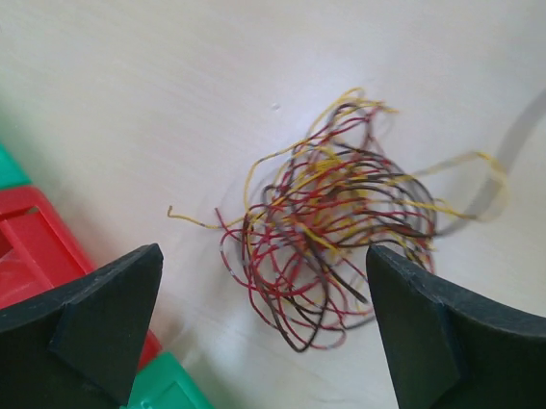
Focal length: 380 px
Q1. What's the depth of pixel 457,46 in this frame?
A1. Depth: 256 millimetres.

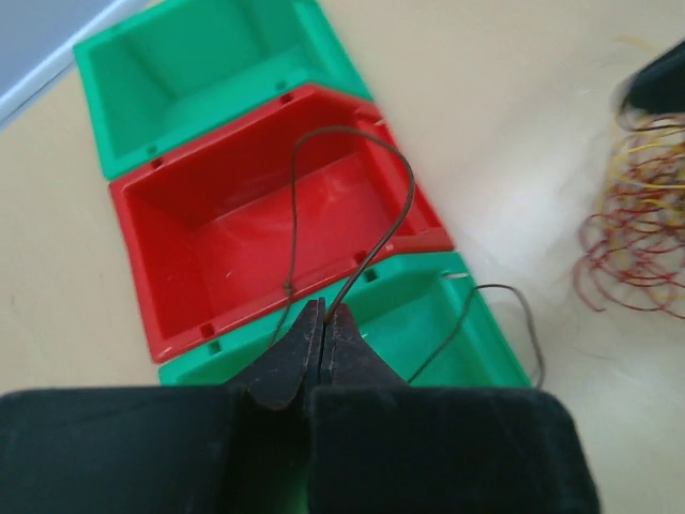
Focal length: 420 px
Q2. What's the depth of pixel 355,341 in this frame?
A2. Depth: 103 millimetres.

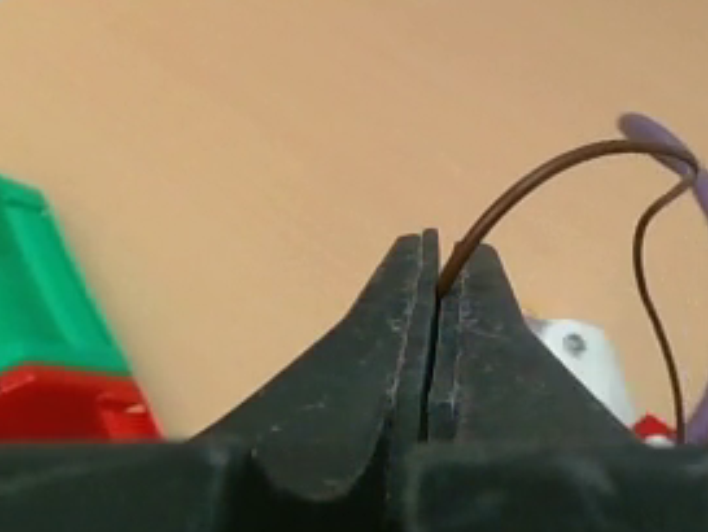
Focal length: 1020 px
Q3. What's the depth of pixel 693,250 in this frame?
A3. Depth: 579 millimetres.

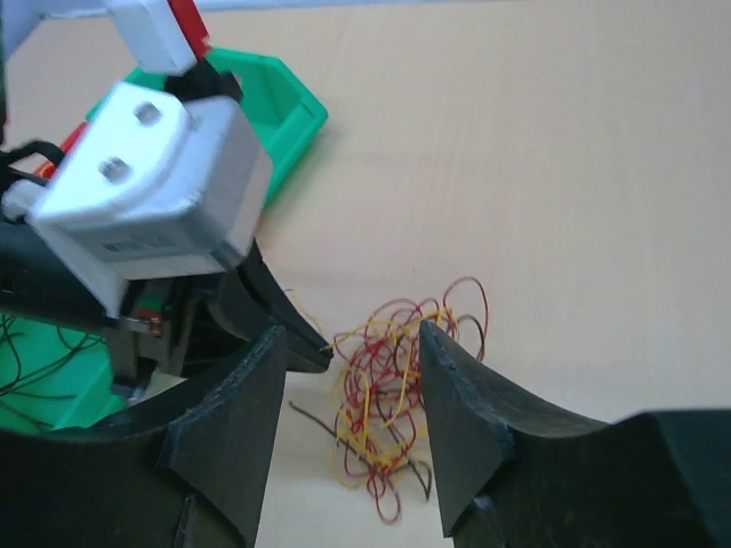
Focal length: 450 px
Q4. What's the depth of pixel 300,72 in this frame?
A4. Depth: 518 millimetres.

